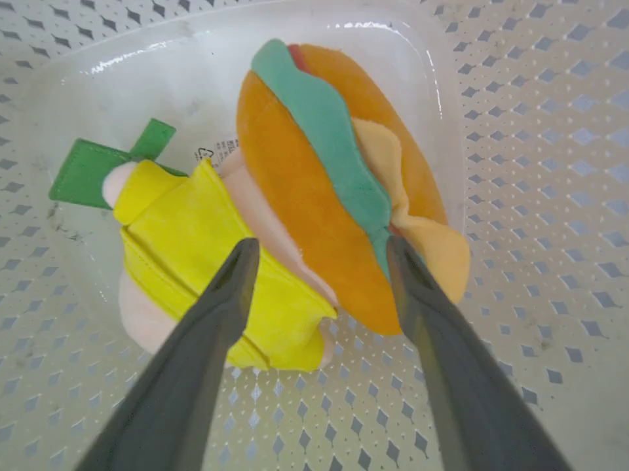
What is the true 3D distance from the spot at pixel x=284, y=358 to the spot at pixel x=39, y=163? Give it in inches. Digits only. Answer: 7.2
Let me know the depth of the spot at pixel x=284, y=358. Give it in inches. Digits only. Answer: 6.5
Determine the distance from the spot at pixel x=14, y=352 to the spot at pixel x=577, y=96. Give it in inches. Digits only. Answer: 11.0
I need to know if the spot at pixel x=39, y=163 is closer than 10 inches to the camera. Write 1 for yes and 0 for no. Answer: 1
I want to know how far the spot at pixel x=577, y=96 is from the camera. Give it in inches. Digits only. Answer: 4.5
